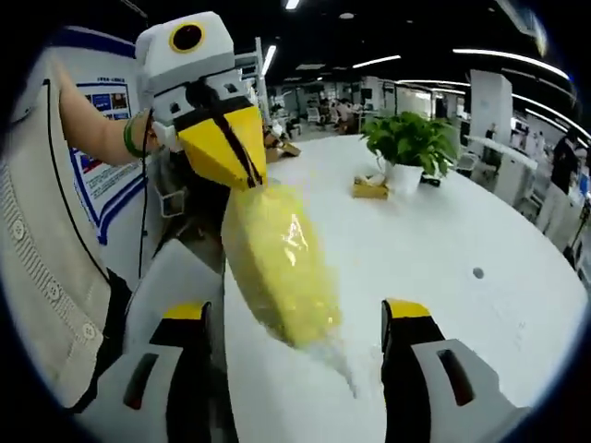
Prompt: What's the front-to-back distance from the yellow silicone block at <277, 258> to pixel <331, 209>, relative to the camera? Tell me briefly.
Response: My estimate is 57.8 centimetres.

Prompt: distance camera pixel <245, 55>
Tell me briefly.
Response: Depth: 149.7 centimetres.

Prompt: Can you estimate how far the potted plant at <406, 138> is from the small yellowish box at <374, 188>? Tell me briefly.
Response: That's roughly 21.6 centimetres.

Prompt: Depth to pixel <221, 327>, please. Tell me briefly.
Response: 35.2 centimetres.

Prompt: How much depth separates the potted plant at <406, 138> from the small yellowish box at <374, 188>? Tell me briefly.
Response: Close to 13.2 centimetres.

Prompt: camera distance: pixel <314, 113> less than pixel <167, 102>? Return a boolean.
Response: false

Prompt: nearer the camera? pixel <262, 243> or pixel <312, 106>
Tell me briefly.
Response: Looks like pixel <262, 243>.

